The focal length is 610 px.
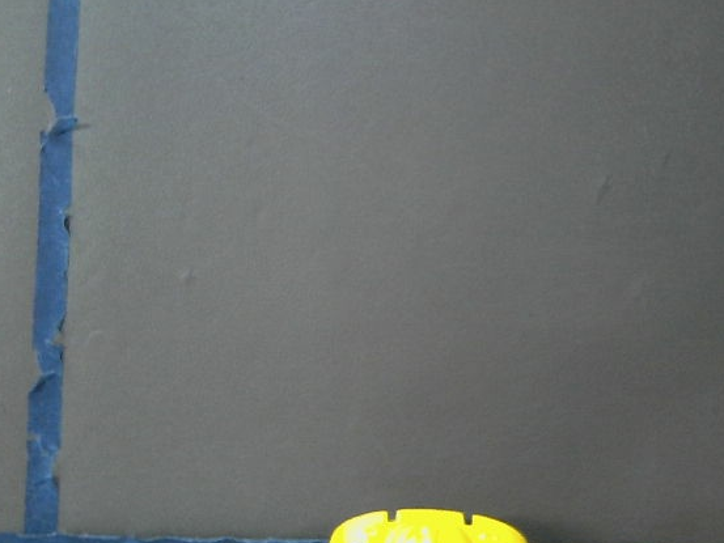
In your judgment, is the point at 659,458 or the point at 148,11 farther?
the point at 148,11

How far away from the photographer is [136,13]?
0.636 ft

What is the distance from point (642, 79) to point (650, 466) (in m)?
0.114

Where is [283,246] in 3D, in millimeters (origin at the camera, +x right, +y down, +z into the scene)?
(-24, -7, 184)

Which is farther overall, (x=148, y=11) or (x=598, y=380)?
(x=148, y=11)

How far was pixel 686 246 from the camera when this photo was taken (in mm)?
175

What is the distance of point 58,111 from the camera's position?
0.193m

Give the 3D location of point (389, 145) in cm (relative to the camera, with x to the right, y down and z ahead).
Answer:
(0.8, -3.8, 18.4)

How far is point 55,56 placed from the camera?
7.66 inches

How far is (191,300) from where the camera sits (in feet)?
0.605

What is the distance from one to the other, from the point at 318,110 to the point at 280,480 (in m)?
0.111

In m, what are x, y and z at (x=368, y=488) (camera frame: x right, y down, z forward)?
(0.002, 0.062, 0.176)

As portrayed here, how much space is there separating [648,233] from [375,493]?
11.0 centimetres

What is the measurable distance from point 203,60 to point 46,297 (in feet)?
0.285

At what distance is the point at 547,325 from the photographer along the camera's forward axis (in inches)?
6.93

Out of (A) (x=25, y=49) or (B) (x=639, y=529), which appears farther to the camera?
(A) (x=25, y=49)

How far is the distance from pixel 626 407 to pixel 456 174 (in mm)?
83

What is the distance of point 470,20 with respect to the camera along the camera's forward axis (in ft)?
0.610

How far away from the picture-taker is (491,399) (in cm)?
17.5

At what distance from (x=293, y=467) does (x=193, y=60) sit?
0.128 m

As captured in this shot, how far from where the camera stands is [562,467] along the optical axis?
0.565 ft
